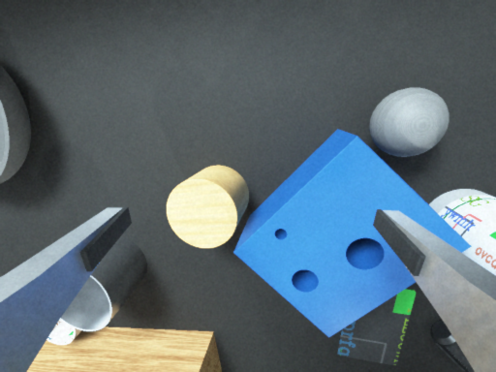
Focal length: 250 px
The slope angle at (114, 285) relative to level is 88 degrees.
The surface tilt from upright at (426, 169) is 90 degrees.
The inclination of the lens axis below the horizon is 71 degrees.
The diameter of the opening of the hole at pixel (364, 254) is 2 centimeters.
